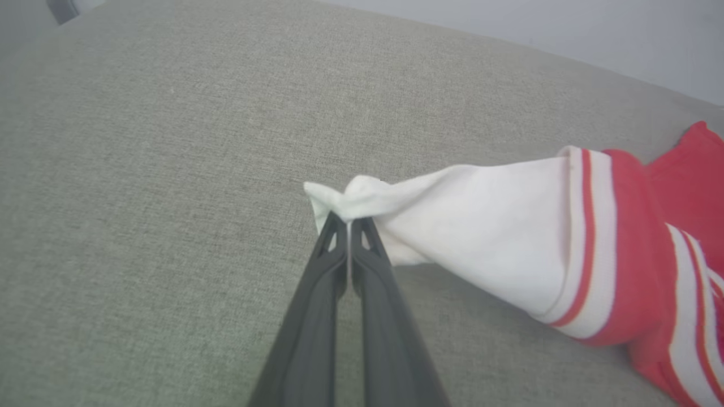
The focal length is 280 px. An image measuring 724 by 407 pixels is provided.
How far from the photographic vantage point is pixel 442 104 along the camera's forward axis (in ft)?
0.75

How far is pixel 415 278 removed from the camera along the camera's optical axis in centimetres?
14.6

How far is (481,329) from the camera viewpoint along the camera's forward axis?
0.14m

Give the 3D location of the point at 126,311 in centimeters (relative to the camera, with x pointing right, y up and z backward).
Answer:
(-10.7, -5.4, -12.2)

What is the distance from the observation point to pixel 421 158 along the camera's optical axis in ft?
0.62

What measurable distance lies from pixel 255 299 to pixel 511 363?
0.418 feet

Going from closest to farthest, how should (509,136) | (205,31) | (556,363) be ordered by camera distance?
(556,363), (509,136), (205,31)

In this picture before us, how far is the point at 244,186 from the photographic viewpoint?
163 mm

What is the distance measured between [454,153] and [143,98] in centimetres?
22.6

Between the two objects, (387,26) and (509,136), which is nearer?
(509,136)

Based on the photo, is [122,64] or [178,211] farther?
[122,64]

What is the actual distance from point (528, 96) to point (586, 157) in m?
0.17

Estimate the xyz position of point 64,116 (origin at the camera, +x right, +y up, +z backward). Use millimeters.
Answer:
(-201, 52, -178)

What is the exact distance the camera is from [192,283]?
0.13 metres

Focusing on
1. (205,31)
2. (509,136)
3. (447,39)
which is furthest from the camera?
(447,39)

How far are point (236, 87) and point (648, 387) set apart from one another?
317 millimetres

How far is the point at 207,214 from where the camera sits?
15.1 centimetres

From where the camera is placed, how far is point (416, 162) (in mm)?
186

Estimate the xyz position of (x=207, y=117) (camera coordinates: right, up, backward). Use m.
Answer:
(-0.106, 0.053, -0.190)

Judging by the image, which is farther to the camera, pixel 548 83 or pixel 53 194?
pixel 548 83

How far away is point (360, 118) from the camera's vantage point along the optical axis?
0.20 metres

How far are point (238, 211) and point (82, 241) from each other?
7.7cm

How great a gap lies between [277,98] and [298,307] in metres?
0.18
